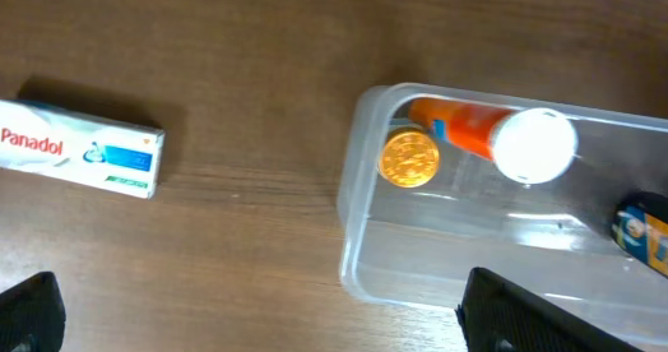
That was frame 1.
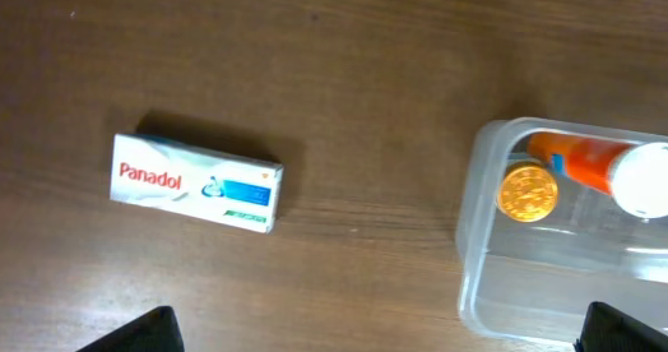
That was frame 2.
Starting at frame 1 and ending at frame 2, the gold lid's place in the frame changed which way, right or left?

right

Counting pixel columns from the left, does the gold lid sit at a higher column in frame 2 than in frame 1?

yes

